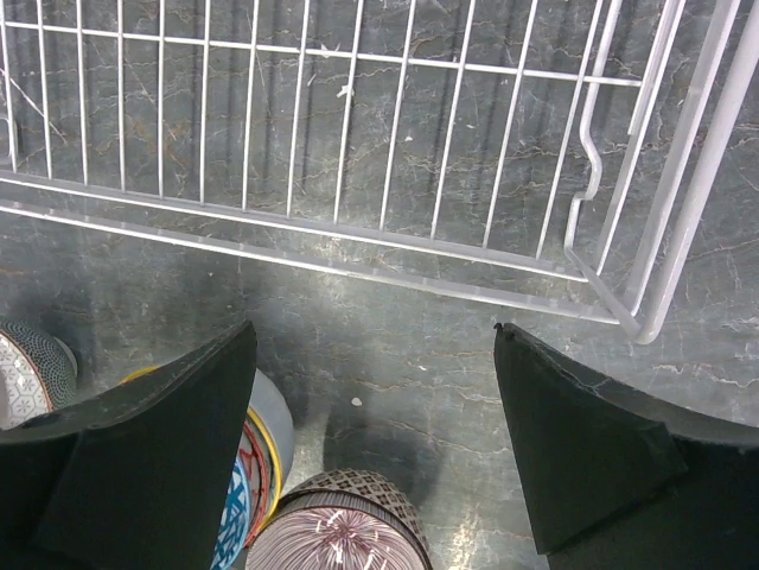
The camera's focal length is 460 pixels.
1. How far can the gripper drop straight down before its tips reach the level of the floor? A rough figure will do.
About 14 cm
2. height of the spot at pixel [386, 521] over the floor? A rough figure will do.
About 7 cm
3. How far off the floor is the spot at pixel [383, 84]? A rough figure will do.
About 0 cm
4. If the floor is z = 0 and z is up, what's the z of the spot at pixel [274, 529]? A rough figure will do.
About 8 cm
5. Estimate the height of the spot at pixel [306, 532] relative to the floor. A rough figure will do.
About 8 cm
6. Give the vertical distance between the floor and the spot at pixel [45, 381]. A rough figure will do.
About 5 cm
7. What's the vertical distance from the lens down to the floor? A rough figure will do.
About 28 cm
